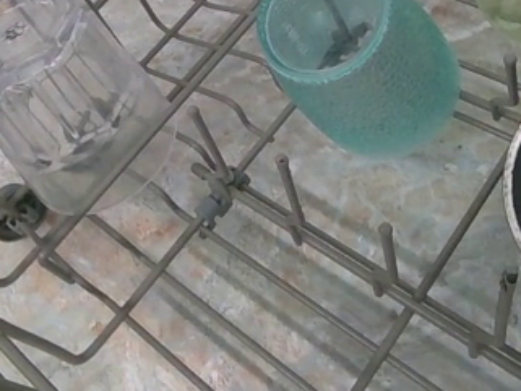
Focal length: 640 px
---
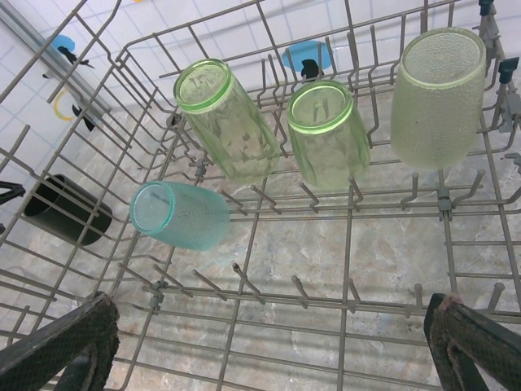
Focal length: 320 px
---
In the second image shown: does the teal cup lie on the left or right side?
left

